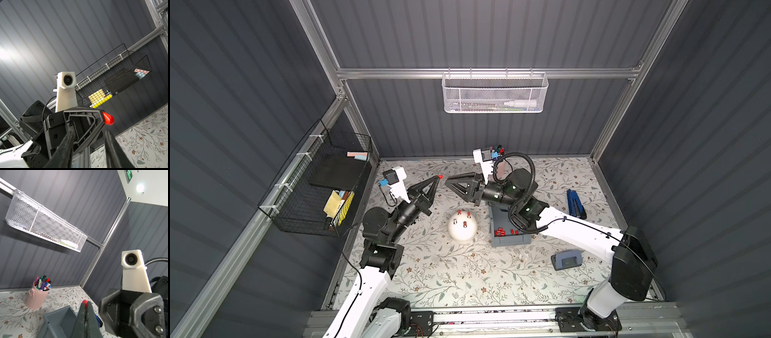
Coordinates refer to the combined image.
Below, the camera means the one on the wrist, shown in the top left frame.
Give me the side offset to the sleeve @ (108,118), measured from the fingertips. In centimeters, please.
2.1 cm to the right, approximately.
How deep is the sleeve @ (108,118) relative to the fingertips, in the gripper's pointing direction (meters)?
0.018 m ahead.
